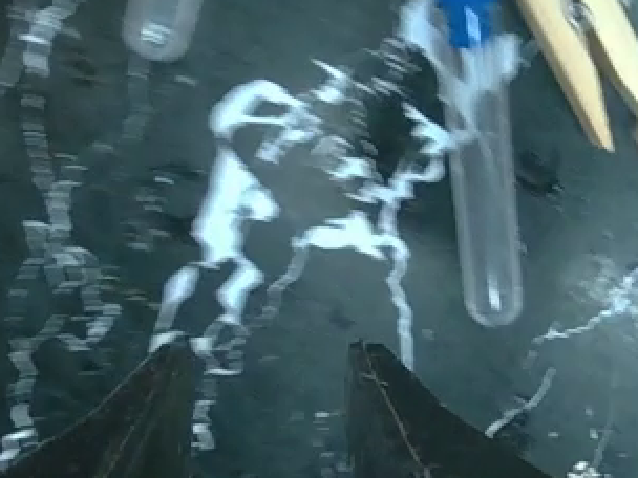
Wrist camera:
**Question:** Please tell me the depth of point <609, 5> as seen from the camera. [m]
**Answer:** about 0.19 meters

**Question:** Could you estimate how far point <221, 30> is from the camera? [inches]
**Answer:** about 9 inches

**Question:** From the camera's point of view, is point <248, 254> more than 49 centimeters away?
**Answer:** no

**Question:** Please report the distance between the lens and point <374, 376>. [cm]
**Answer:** about 12 centimeters

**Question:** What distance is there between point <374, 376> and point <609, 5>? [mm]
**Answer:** about 108 millimeters

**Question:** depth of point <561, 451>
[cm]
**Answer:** about 24 centimeters

